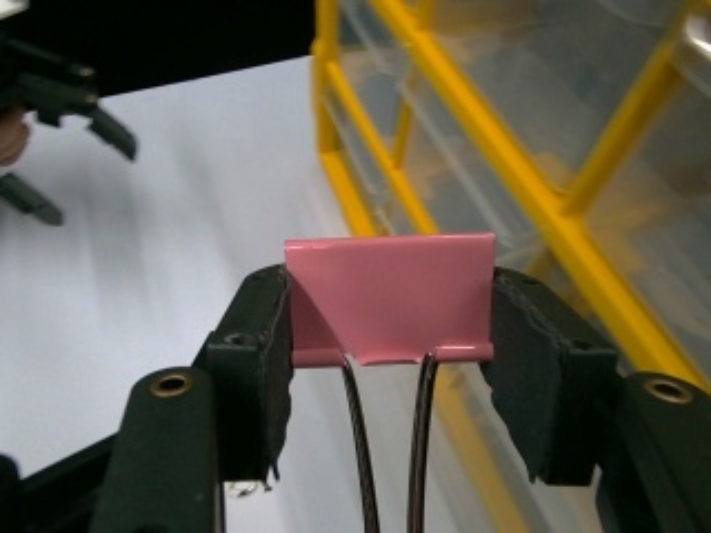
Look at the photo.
The spot at pixel 543,56 is at a depth of 17 cm.
Of the spot at pixel 558,178 and the spot at pixel 667,336, the one in front from the camera's view is the spot at pixel 667,336.
The straight-line distance between the spot at pixel 558,178 and the spot at pixel 669,176 is 4 cm.
The spot at pixel 629,258 appears at a camera distance of 16 cm.
Measured in 3D, the distance from the spot at pixel 52,434 to the spot at pixel 492,41 is 37 cm.
The Euclidean distance from the spot at pixel 543,56 to the spot at pixel 667,336 measures 10 cm.
